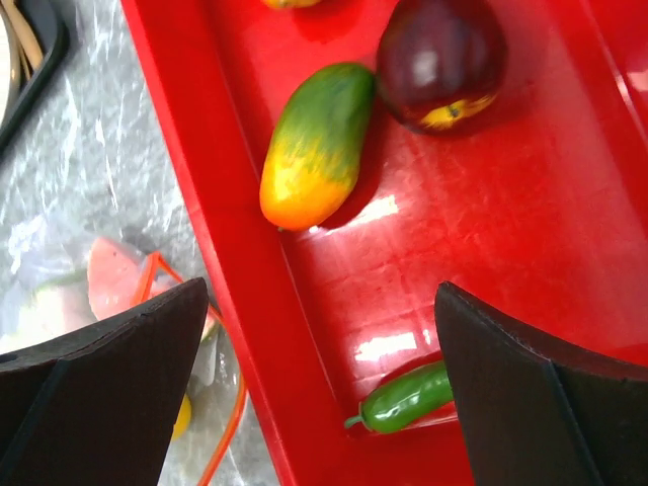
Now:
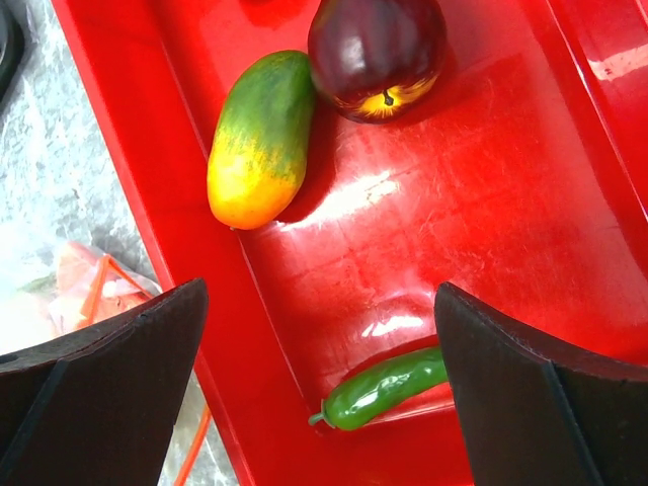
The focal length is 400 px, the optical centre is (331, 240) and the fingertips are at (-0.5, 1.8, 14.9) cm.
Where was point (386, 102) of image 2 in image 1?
[451, 114]
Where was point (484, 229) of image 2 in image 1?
[528, 241]
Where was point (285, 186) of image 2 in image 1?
[339, 190]
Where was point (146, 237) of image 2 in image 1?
[199, 232]
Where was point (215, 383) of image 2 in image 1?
[260, 382]
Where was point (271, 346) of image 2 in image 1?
[308, 348]
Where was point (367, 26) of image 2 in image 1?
[442, 42]
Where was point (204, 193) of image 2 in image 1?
[251, 194]
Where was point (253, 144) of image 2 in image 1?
[314, 147]
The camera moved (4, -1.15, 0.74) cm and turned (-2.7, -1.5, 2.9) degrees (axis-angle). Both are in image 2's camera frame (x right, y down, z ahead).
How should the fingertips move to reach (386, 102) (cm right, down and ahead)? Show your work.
Match in image 1: (451, 114)
Lens distortion: small
With the camera's turn undone = (451, 114) rotated by (2.7, 1.5, -2.9) degrees = (457, 85)
Shift in x = 457 − 386 = 71 px
Pixels from centre = 457 − 331 = 126 px
Depth = (focal length × move right − pixels from centre × move ahead) ÷ shift = (400 × 4 − 126 × 0.74) ÷ 71 = (1600 − 93.24) ÷ 71 = 1506.76 ÷ 71 = 21.2 cm
Right of the camera = (x − centre x) × depth ÷ focal length = (386 − 331) × 21.2 ÷ 400 = 2.9 cm
Down from the camera = (y − centre y) × depth ÷ focal length = (102 − 240) × 21.2 ÷ 400 = -7.3 cm
From the fingertips = (right, down, depth) − fingertips = (2.9, -7.3, 21.2) − (-0.5, 1.8, 14.9) = (3.4, -9.1, 6.3) cm
Between the fingers? no
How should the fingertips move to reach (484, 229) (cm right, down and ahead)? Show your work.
Match in image 1: (528, 241)
Lens distortion: small
With the camera's turn undone = (528, 241) rotated by (2.7, 1.5, -2.9) degrees = (541, 212)
Shift in x = 541 − 484 = 57 px
Pixels from centre = 541 − 331 = 210 px
Depth = (focal length × move right − pixels from centre × move ahead) ÷ shift = (400 × 4 − 210 × 0.74) ÷ 57 = (1600 − 155.4) ÷ 57 = 1444.6 ÷ 57 = 25.3 cm
Right of the camera = (x − centre x) × depth ÷ focal length = (484 − 331) × 25.3 ÷ 400 = 9.7 cm
Down from the camera = (y − centre y) × depth ÷ focal length = (229 − 240) × 25.3 ÷ 400 = -0.7 cm
From the fingertips = (right, down, depth) − fingertips = (9.7, -0.7, 25.3) − (-0.5, 1.8, 14.9) = (10.2, -2.5, 10.4) cm
Between the fingers? no
